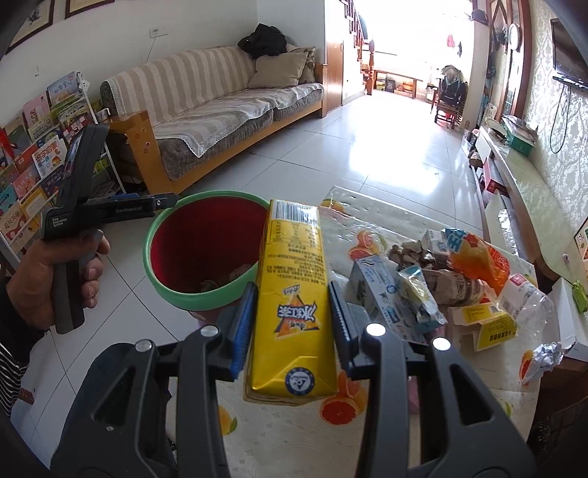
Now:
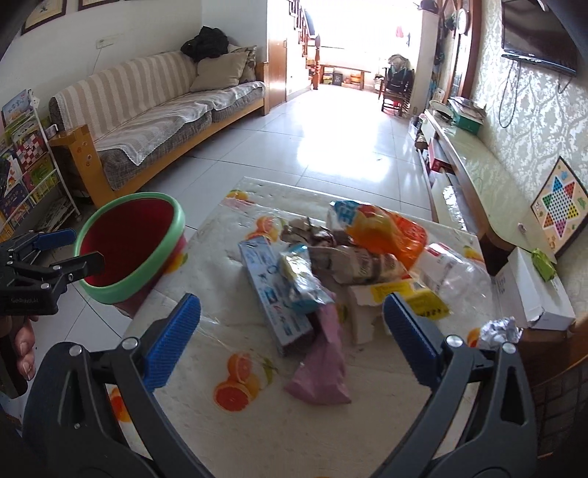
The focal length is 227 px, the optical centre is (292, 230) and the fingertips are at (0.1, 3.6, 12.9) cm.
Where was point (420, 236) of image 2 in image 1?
[505, 267]
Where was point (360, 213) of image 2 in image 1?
[465, 242]
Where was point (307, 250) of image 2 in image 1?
[422, 273]
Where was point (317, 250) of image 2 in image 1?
[427, 273]
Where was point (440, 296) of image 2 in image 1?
[515, 320]
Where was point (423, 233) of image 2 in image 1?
[507, 264]
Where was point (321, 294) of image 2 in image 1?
[440, 315]
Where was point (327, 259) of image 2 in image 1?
[434, 281]
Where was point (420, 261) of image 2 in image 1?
[505, 289]
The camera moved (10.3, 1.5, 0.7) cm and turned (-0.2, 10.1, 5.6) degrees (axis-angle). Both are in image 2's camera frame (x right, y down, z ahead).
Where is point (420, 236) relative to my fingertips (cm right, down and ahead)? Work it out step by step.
Match in image 1: (505, 267)
Lens distortion: too large to triangulate
Depth ≈ 25.1 cm
Right of the camera ≈ 16.0 cm
Down from the camera ≈ 0.8 cm
From the fingertips = (right, down, depth) − fingertips = (16.0, 0.8, 25.1) − (0.1, 3.6, 12.9) = (15.9, -2.8, 12.2) cm
Between the fingers? no
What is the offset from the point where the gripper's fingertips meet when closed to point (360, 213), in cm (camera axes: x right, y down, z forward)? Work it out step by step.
Match in image 1: (465, 242)
Lens distortion: too large to triangulate
Depth ≈ 26.1 cm
Right of the camera ≈ 8.1 cm
Down from the camera ≈ -2.0 cm
From the fingertips = (right, down, depth) − fingertips = (8.1, -2.0, 26.1) − (0.1, 3.6, 12.9) = (8.0, -5.6, 13.2) cm
Between the fingers? no
